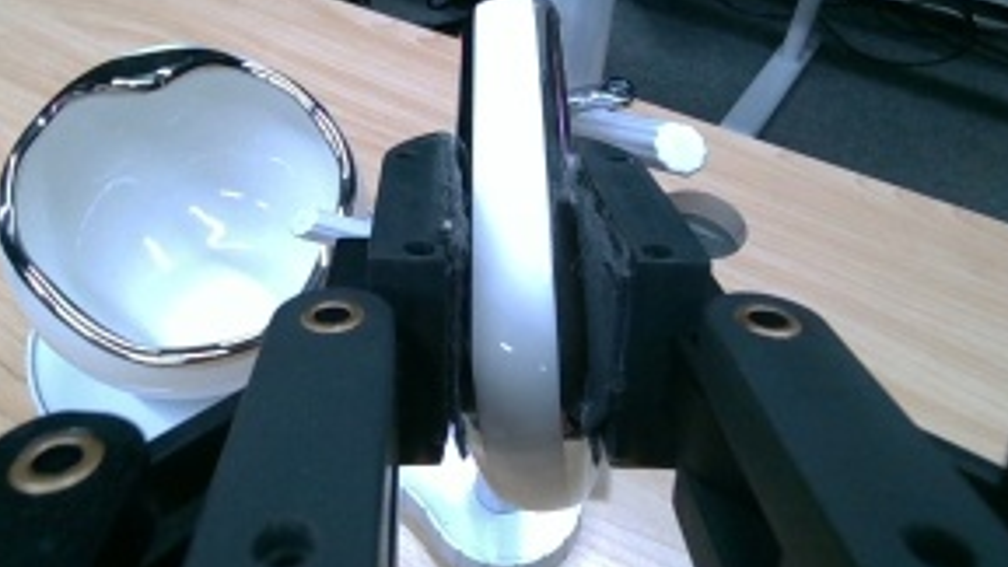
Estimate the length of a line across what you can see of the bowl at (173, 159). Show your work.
Actual size ≈ 12.6 cm
Edge pixels: (61, 356), (270, 71)
Apparent size = √((270 − 61)² + (356 − 71)²) = 353 px
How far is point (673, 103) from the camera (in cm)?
158.4
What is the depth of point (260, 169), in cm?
33.1
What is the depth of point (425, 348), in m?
0.080
